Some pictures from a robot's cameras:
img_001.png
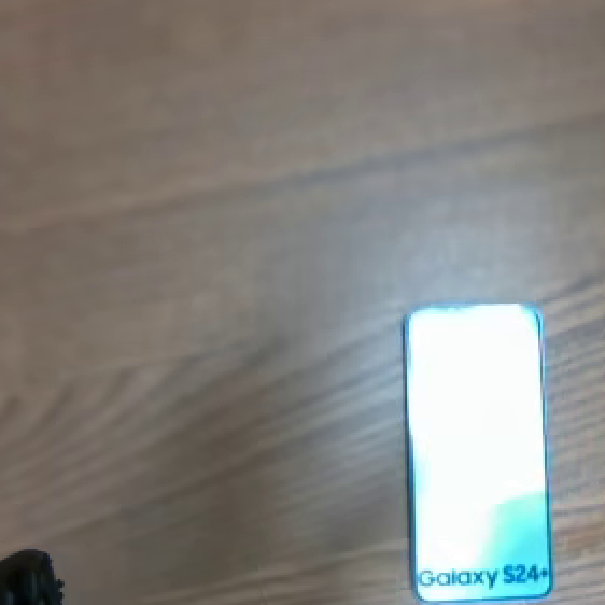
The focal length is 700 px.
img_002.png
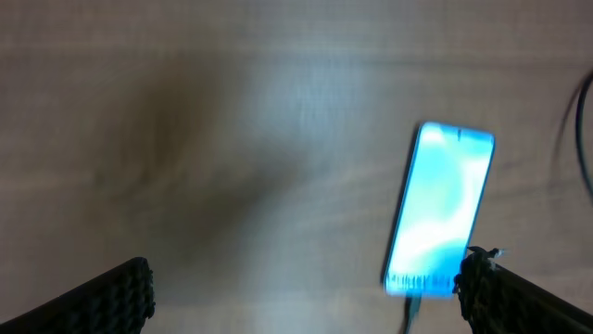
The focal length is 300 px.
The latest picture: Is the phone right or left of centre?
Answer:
right
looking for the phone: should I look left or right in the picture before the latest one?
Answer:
right
